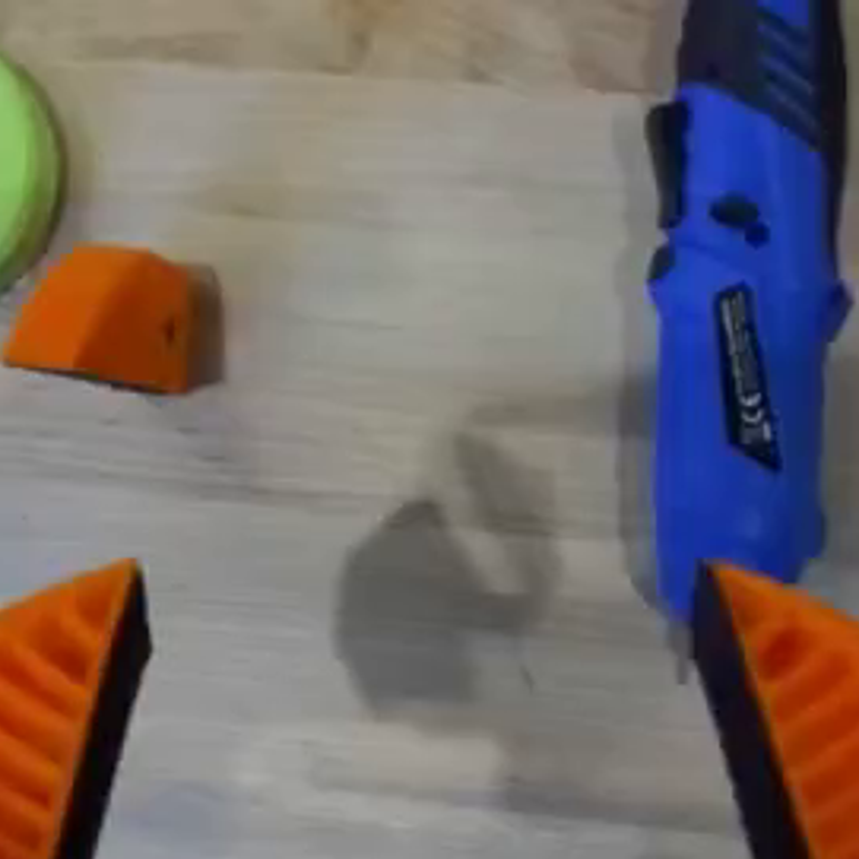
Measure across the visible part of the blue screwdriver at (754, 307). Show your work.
Real span: about 5.2 cm
Endpoints: (656, 309), (847, 306)
Span in pixels = sqrt((847 - 656)^2 + (309 - 306)^2) = 191 px
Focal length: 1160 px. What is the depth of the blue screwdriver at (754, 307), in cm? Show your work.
Distance = focal length * real span / span in pixels = 1160 * 5.2 / 191 = 31.6 cm
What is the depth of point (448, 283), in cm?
36.2
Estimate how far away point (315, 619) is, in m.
0.375
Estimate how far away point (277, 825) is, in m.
0.382
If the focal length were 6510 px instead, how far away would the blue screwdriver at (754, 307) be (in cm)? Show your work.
Distance = focal length * real span / span in pixels = 6510 * 5.2 / 191 = 177.2 cm
